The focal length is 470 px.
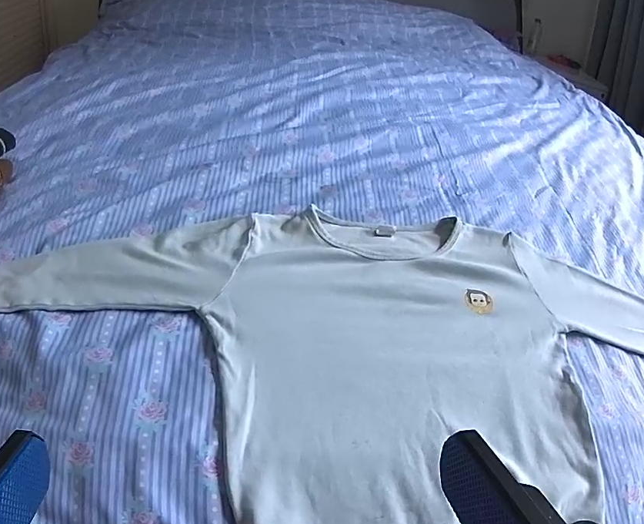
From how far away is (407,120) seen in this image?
78.6cm

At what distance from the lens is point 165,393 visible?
0.344 metres

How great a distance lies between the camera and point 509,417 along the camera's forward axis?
14.76 inches

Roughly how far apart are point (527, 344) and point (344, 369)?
195mm

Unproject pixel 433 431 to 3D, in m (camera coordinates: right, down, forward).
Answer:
(0.094, 0.134, 0.359)

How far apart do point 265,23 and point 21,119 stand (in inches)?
35.94

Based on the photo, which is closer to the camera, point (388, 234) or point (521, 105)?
point (388, 234)

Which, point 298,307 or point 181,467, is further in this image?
point 298,307

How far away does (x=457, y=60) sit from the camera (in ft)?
4.264

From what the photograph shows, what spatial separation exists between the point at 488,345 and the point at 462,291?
66 mm

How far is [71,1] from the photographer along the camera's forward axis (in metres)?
1.893

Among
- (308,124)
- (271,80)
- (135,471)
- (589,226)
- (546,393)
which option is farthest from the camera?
(271,80)

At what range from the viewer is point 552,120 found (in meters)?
0.981

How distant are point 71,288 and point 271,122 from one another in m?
0.419

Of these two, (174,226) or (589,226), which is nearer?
(174,226)

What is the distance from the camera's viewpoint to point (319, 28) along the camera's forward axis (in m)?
1.379

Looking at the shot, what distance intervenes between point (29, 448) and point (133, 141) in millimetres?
633

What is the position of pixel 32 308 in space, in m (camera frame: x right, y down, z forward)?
(-0.267, 0.040, 0.378)

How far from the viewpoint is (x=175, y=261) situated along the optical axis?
0.457 meters

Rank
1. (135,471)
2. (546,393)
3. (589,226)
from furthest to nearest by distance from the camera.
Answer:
1. (589,226)
2. (546,393)
3. (135,471)

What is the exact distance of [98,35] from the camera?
4.289 feet

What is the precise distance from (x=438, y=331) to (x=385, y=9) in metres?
1.560

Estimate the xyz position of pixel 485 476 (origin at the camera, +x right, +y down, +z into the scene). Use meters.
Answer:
(0.037, 0.045, 0.090)
